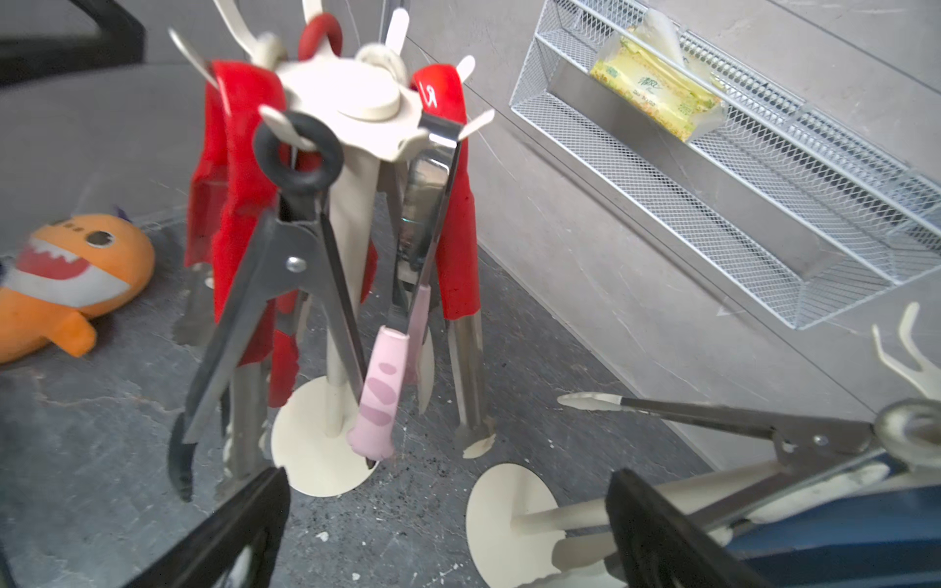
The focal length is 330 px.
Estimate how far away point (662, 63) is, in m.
0.331
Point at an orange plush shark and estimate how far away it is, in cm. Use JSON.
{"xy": [83, 266], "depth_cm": 35.7}
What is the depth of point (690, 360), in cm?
55.5
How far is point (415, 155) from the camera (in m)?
0.113
